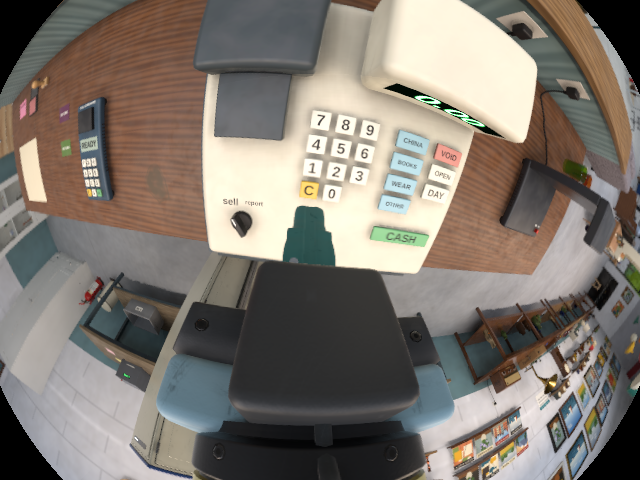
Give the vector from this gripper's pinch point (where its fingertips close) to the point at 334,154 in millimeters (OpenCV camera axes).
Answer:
(26, -84, 74)

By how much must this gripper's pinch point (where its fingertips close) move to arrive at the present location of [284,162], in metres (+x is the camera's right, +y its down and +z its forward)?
(-0.036, -0.078, 0.085)

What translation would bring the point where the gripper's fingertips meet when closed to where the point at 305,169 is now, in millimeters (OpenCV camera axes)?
(-9, -68, 83)

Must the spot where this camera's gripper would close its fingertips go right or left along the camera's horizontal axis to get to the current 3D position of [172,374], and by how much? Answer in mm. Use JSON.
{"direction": "left", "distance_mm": 28}

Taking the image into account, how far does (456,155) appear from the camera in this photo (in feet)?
0.782

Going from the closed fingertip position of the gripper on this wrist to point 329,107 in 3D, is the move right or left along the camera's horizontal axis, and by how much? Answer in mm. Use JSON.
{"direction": "right", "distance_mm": 20}

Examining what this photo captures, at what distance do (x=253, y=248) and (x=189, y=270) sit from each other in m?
1.789

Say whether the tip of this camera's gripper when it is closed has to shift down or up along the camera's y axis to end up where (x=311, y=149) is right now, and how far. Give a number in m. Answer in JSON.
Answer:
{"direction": "up", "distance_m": 0.089}

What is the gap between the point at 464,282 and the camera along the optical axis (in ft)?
6.303

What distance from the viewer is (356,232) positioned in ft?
1.021

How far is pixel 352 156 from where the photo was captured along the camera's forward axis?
0.251m

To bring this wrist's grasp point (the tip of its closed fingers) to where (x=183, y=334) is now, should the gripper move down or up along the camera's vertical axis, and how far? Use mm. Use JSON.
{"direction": "down", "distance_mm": 47}

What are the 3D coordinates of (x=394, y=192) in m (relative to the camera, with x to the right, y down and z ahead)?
(0.104, -0.066, 0.278)

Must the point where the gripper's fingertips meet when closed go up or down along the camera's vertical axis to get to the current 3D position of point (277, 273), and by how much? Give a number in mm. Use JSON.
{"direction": "down", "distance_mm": 27}

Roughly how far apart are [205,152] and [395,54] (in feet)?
0.808

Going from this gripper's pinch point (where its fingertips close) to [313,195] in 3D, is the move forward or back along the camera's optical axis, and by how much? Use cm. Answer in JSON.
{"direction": "forward", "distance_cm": 10.2}

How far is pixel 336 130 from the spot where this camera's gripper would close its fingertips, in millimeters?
127

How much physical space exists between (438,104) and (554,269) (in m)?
4.509

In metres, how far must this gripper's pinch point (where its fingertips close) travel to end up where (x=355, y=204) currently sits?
0.136

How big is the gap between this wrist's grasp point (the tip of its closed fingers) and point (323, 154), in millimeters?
113
